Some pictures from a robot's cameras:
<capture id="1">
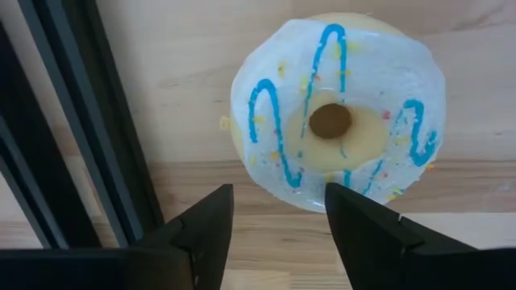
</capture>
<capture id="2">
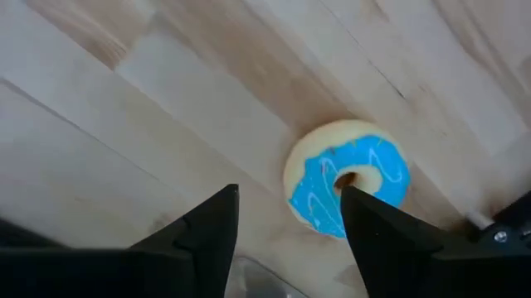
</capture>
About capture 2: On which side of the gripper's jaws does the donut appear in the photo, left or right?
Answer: right
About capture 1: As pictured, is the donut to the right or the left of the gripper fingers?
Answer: right
